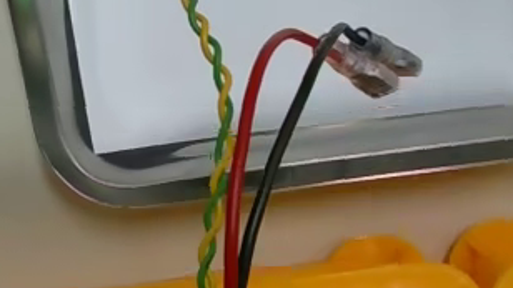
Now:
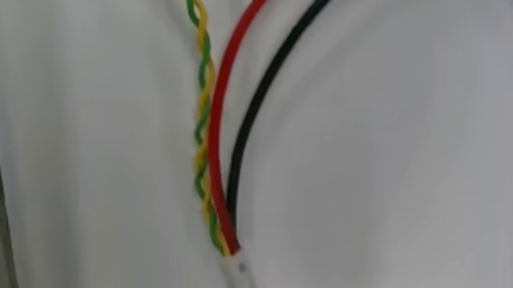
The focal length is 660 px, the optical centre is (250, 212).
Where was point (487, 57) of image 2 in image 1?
out of view
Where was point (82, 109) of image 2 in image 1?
out of view
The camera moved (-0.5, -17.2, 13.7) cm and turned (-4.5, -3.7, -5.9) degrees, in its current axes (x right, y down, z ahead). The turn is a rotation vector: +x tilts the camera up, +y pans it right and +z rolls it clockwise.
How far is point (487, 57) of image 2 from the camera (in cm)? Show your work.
Same point in image 1: out of view, so can't triangulate
Depth by eye ≈ 11.1 cm
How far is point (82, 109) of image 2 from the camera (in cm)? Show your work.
Same point in image 1: out of view, so can't triangulate
Depth by eye ≈ 11.6 cm
